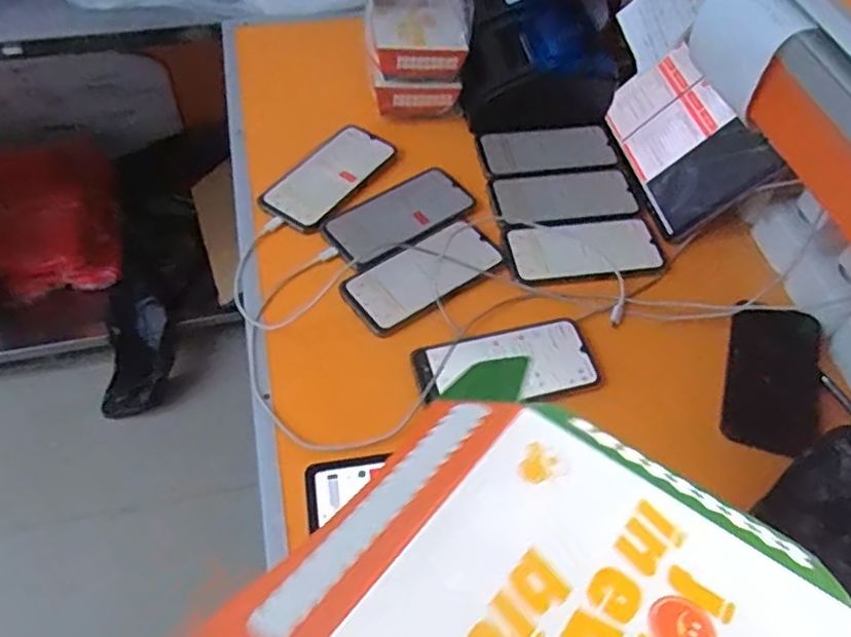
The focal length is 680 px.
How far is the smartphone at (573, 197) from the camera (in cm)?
78.3
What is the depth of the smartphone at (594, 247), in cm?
74.0
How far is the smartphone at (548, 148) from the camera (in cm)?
82.9
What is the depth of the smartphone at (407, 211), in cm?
75.6
